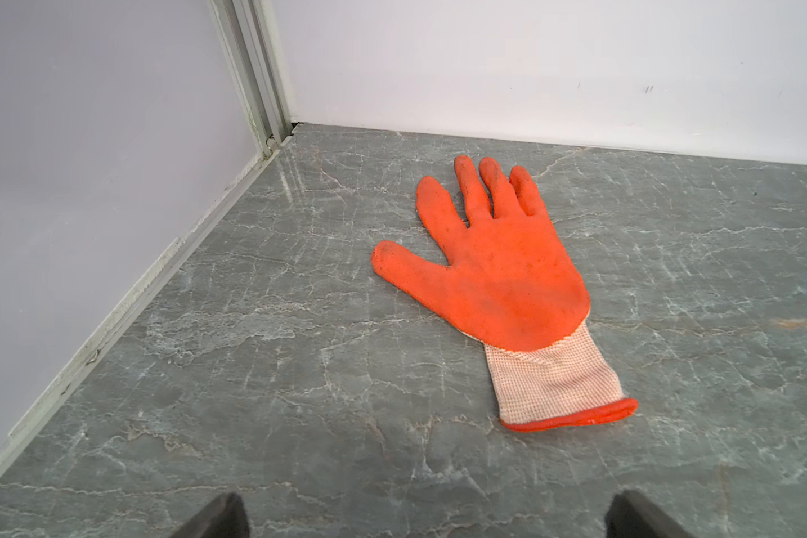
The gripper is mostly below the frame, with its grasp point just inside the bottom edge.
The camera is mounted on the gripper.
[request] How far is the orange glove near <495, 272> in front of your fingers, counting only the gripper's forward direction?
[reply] 0.176 metres ahead.
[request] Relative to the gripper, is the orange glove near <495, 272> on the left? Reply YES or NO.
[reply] NO
